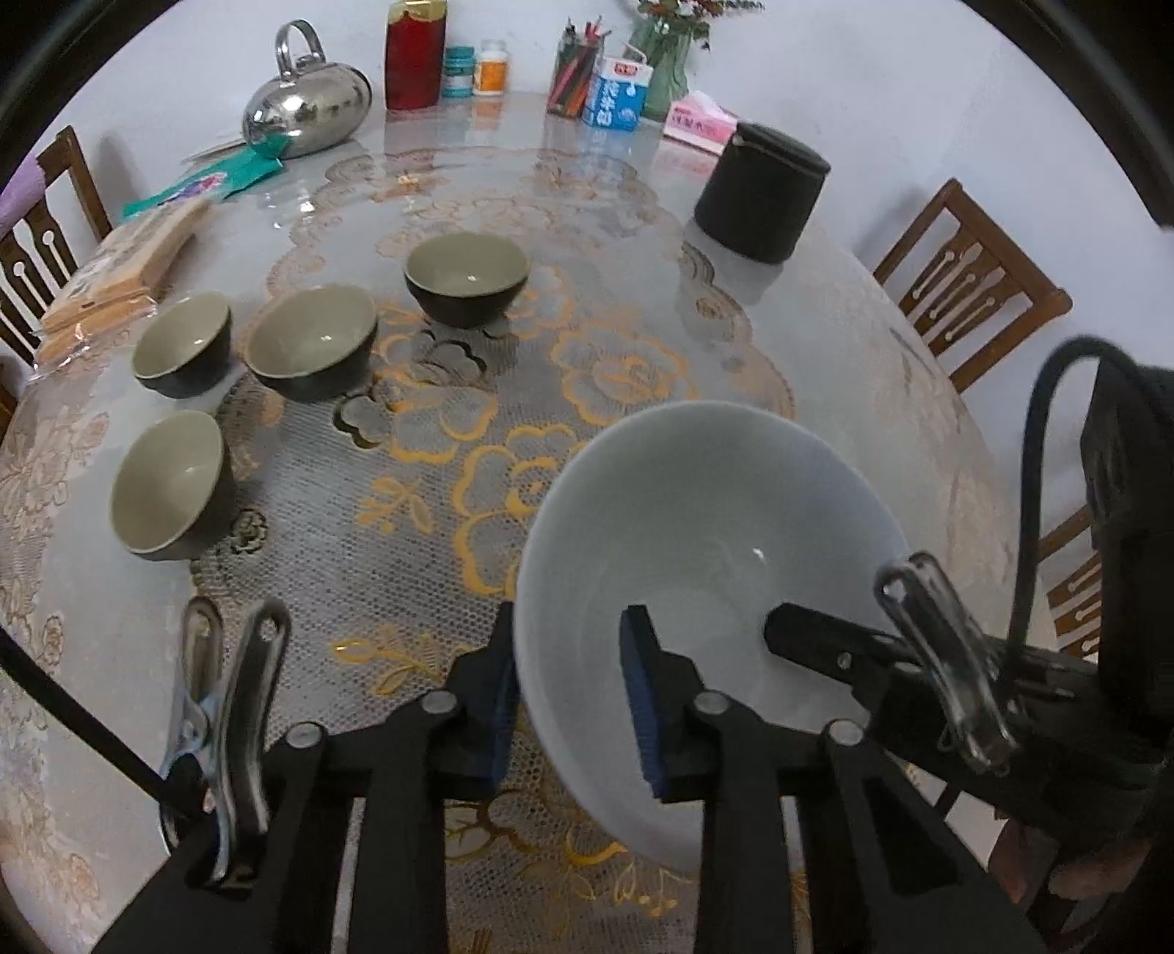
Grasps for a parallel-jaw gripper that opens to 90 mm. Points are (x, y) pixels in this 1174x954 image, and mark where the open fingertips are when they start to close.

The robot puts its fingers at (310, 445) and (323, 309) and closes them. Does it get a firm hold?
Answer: Yes

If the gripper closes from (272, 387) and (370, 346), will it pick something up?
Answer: No

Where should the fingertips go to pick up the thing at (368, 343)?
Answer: [[241, 403], [401, 333]]

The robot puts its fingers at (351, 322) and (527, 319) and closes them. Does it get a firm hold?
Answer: No

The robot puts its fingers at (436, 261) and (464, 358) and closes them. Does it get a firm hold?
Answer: Yes

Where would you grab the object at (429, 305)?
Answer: [[386, 304], [544, 301]]

